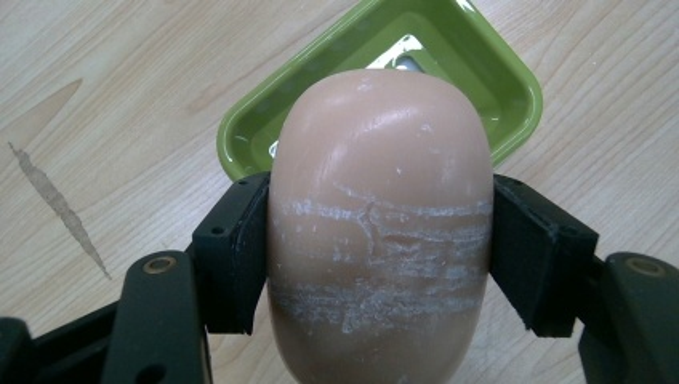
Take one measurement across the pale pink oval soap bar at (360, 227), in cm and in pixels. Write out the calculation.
Real size ≈ 5.0 cm
Edges: (268, 227), (490, 227)
Apparent size = 490 - 268 = 222 px
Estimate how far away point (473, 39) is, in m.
0.161
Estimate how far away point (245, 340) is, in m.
0.185
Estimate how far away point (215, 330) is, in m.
0.072
